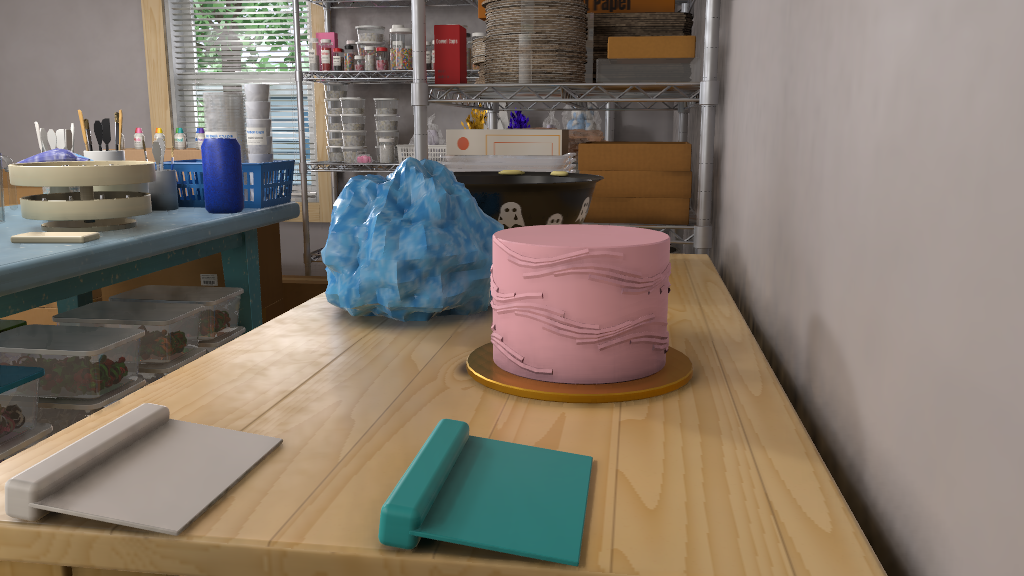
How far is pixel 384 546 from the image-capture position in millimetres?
444

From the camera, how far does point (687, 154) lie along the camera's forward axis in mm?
1536

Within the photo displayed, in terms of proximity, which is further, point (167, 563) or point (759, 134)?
point (759, 134)

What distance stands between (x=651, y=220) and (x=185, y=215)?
1293 mm

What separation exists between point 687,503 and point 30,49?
430.8 centimetres

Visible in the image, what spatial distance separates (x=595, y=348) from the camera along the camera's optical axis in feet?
2.266

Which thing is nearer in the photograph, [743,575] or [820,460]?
[743,575]

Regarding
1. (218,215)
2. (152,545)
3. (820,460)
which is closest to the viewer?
(152,545)

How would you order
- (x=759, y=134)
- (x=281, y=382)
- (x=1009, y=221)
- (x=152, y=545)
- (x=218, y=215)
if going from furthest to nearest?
1. (x=218, y=215)
2. (x=759, y=134)
3. (x=281, y=382)
4. (x=152, y=545)
5. (x=1009, y=221)

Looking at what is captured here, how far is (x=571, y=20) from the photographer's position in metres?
1.556

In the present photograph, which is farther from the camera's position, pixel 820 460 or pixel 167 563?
pixel 820 460

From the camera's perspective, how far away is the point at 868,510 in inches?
20.73

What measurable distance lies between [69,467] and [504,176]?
105.3 cm

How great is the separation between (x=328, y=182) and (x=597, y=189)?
2427 mm

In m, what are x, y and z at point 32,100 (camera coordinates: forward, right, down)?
(3.927, -2.270, -0.888)

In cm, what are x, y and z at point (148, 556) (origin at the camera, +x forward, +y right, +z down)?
(46.0, -20.1, 14.9)

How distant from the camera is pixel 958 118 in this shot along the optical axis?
39.8 centimetres

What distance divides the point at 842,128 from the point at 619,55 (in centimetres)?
96.9

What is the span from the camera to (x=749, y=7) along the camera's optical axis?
3.838ft

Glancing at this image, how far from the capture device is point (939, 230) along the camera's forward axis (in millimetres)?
418

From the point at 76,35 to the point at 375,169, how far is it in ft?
5.272

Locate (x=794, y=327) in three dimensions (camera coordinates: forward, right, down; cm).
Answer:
(78.2, 26.6, 3.7)

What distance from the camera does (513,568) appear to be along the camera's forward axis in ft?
1.406
